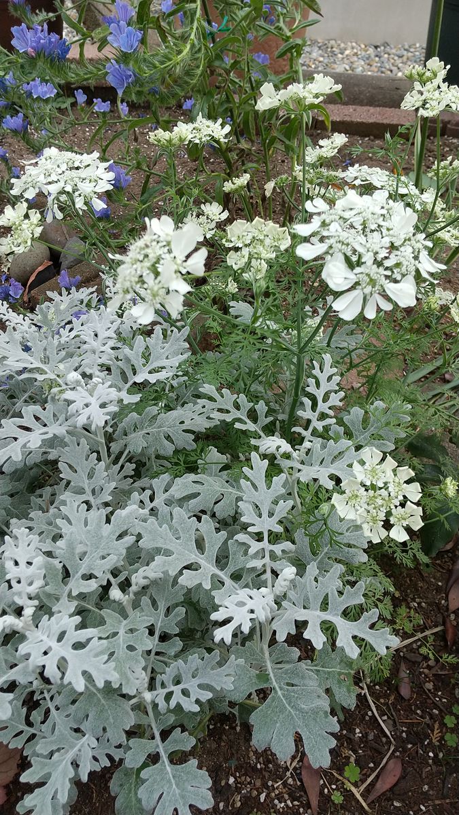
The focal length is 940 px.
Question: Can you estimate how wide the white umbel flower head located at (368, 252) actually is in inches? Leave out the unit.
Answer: 3.5

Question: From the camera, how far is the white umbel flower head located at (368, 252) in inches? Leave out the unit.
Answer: 23.0

